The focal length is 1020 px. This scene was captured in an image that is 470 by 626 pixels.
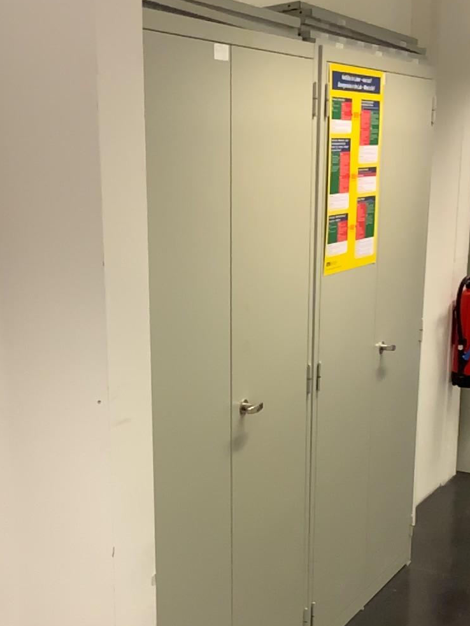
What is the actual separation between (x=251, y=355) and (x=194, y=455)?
375 mm

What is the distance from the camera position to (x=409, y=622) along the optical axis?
138 inches

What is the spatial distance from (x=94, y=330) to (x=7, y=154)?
1.26ft

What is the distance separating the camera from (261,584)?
2.90 m

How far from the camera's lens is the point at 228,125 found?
8.37 feet

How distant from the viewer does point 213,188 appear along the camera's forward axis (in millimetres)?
2507

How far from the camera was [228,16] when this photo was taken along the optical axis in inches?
101

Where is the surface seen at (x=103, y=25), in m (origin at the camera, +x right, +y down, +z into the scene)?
(-0.23, -0.51, 1.87)

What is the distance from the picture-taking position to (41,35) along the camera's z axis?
1.93 metres

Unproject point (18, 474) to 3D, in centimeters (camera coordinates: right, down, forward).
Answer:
(-46, 34, 211)

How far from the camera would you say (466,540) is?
4268mm

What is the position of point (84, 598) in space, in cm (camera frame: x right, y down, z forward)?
(-31, 59, 204)

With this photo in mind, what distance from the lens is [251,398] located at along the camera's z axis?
279 cm

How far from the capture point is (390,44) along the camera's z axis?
11.9 ft
